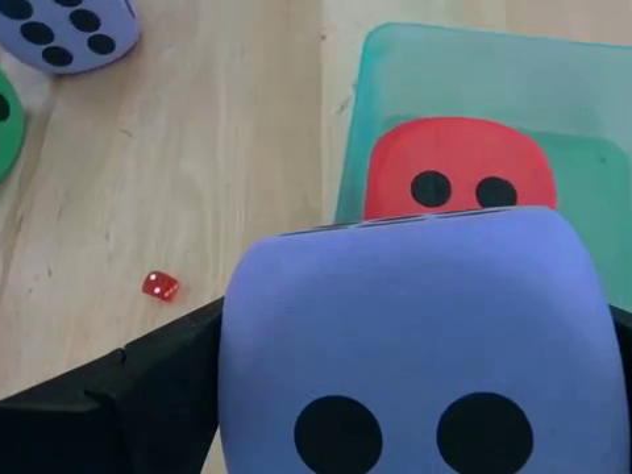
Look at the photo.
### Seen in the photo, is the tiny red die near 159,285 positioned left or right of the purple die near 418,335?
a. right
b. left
b

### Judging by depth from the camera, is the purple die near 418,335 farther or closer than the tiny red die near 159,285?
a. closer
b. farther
a

